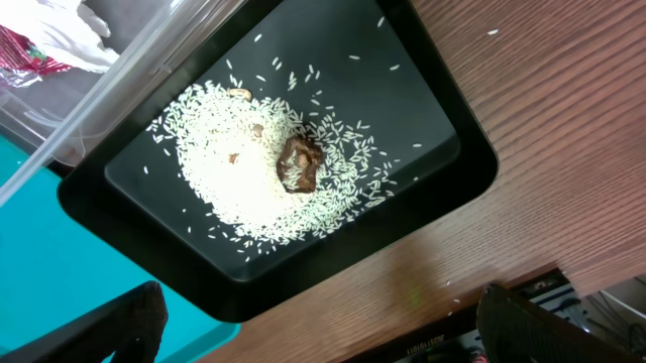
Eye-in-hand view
How far into the scene is the spot at pixel (128,174), counting from the camera? Answer in a sentence.
The camera sees the spot at pixel (128,174) at a depth of 26.8 cm.
how about the wooden table @ (546,120), is it farther than 17 cm from the camera
(Y/N)
Y
How far is the brown scrap @ (301,164) from the wooden table @ (546,120)? Answer in a sentence.
In the real scene, the brown scrap @ (301,164) and the wooden table @ (546,120) are separated by 18.4 cm, point to point.
What's the difference between how far the spot at pixel (309,299) is and how far the spot at pixel (126,327) is from the camera? Answer in a sentence.
Relative to the spot at pixel (126,327), the spot at pixel (309,299) is further back by 26.6 cm.
Let me check the distance from the spot at pixel (120,244) to the spot at pixel (309,299). Answer in a sentence.
The distance of the spot at pixel (120,244) from the spot at pixel (309,299) is about 18.6 cm.
Which is farther away in this picture, the spot at pixel (79,125) or the spot at pixel (230,128)? Answer in a sentence.
Comparing the spot at pixel (230,128) and the spot at pixel (79,125), the more distant object is the spot at pixel (230,128).
In three-dimensional space, how far apart are the spot at pixel (25,89) and the spot at pixel (126,327)? Answer in a sentence.
The estimated distance from the spot at pixel (126,327) to the spot at pixel (25,89) is 24.6 cm.
Give an estimate of the distance between the spot at pixel (128,174) and the spot at pixel (79,125). Answer in a sentence.
The distance of the spot at pixel (128,174) from the spot at pixel (79,125) is about 13.4 cm.
